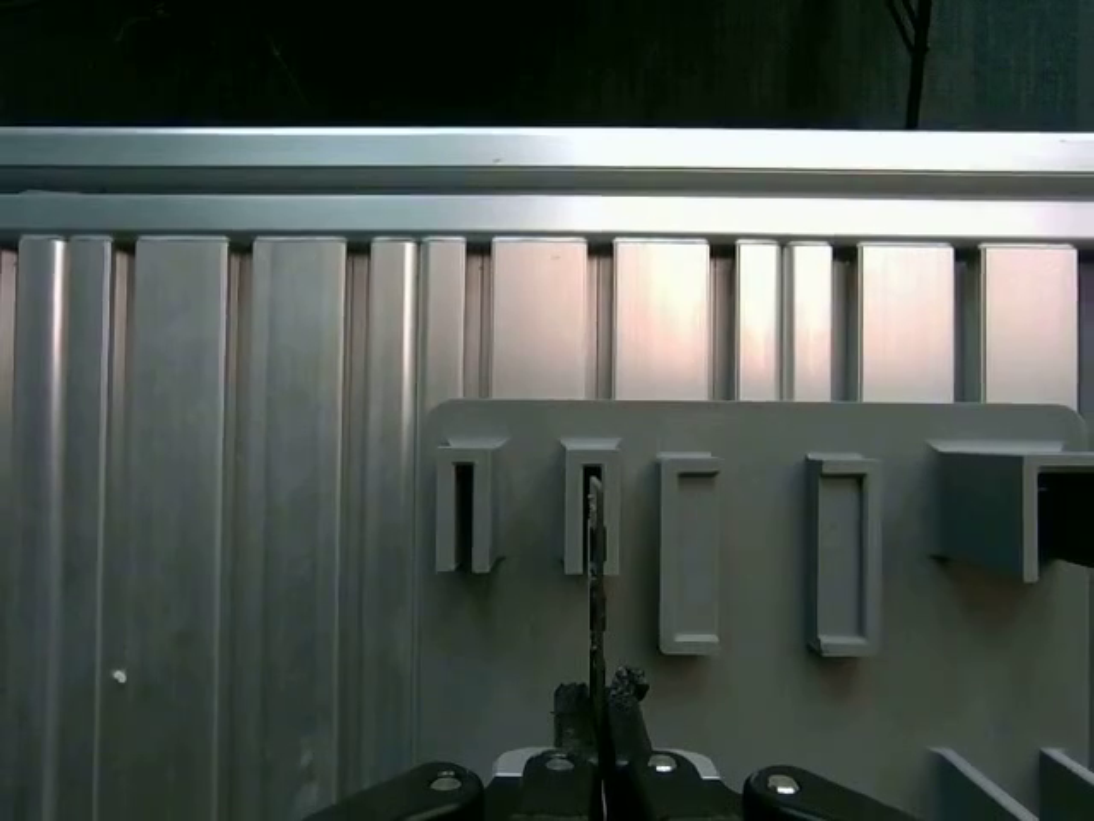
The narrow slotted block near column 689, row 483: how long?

59mm.

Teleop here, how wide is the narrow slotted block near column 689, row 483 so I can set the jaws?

17mm.

